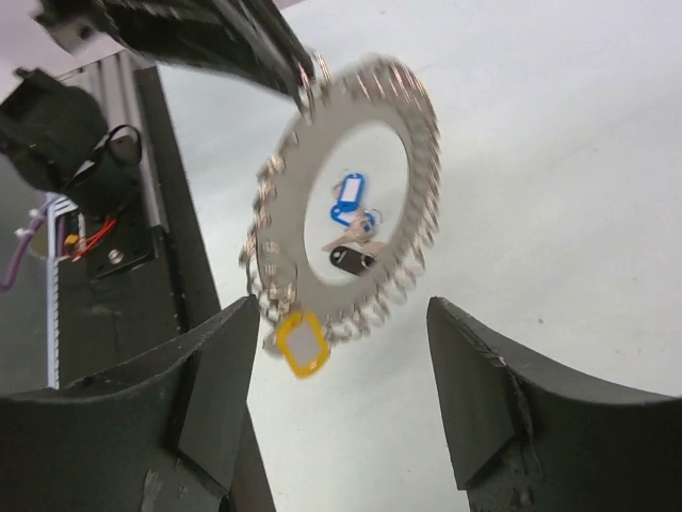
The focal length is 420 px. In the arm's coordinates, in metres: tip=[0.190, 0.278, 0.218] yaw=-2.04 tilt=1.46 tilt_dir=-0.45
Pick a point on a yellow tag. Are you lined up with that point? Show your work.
Yellow tag: at (302, 341)
Where the gripper would land if it went straight down: (387, 422)
Error right in the image ≈ -0.028 m
Error up in the image ≈ 0.007 m
Image right, in the arm's axes = (cos(yaw), sin(yaw)) = (cos(-2.04), sin(-2.04)) = (-0.452, -0.892)
Image up, in the arm's axes = (-sin(yaw), cos(yaw)) = (0.892, -0.452)
Move = error right × image right + error up × image up = -0.028 × (-0.452, -0.892) + 0.007 × (0.892, -0.452) = (0.019, 0.022) m
New position = tip + move = (0.190, 0.278) + (0.019, 0.022) = (0.209, 0.300) m
Distance to move = √(0.019² + 0.022²) = 0.029 m
Lined up (within 0.02 m)? 0.029 ≥ 0.02, so no
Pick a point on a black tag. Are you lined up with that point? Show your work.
Black tag: at (344, 258)
Where the gripper would land if it went straight down: (387, 422)
Error right in the image ≈ -0.031 m
Error up in the image ≈ 0.145 m
Image right, in the arm's axes = (cos(yaw), sin(yaw)) = (cos(-2.04), sin(-2.04)) = (-0.452, -0.892)
Image up, in the arm's axes = (-sin(yaw), cos(yaw)) = (0.892, -0.452)
Move = error right × image right + error up × image up = -0.031 × (-0.452, -0.892) + 0.145 × (0.892, -0.452) = (0.143, -0.038) m
New position = tip + move = (0.190, 0.278) + (0.143, -0.038) = (0.333, 0.240) m
Distance to move = √(0.143² + (-0.038)²) = 0.148 m
Lined up (within 0.02 m)? 0.148 ≥ 0.02, so no
